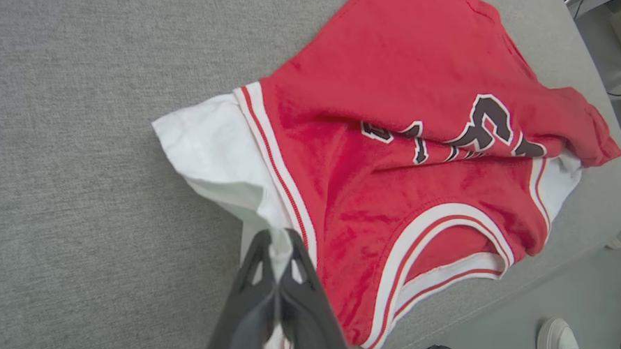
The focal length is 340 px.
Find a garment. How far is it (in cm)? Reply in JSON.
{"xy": [403, 149], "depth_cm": 22.5}
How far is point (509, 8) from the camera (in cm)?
36.9
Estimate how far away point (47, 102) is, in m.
0.160
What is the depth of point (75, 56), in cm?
16.8
